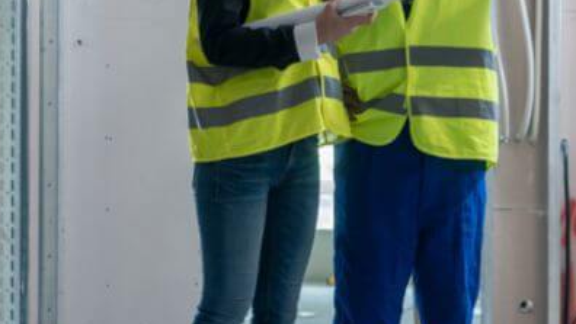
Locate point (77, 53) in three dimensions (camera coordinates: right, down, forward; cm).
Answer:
(-63, -33, 410)

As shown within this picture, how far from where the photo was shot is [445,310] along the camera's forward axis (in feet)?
8.39

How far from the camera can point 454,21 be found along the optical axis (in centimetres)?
258

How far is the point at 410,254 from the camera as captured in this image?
2563mm

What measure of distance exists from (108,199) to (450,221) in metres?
1.78

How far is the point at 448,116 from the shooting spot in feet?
8.28

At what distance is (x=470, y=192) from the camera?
2558 millimetres

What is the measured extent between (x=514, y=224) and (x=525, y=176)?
0.51 ft

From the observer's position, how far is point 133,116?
410 cm

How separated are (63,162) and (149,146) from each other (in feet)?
0.85

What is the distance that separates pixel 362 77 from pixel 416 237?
0.33 metres

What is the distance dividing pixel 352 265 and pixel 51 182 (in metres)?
1.65

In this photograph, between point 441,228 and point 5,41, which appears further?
point 5,41

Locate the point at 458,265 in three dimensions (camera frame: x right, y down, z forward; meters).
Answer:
(0.33, 0.20, 2.56)

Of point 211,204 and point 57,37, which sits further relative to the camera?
point 57,37

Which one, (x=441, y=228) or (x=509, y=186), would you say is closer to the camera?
(x=441, y=228)

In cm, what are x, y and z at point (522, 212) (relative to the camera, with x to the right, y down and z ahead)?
(73, 16, 414)

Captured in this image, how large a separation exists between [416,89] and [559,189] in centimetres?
171

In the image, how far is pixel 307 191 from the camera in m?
2.42

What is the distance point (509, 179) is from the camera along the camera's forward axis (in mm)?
4148

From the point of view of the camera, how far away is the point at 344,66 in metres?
2.62
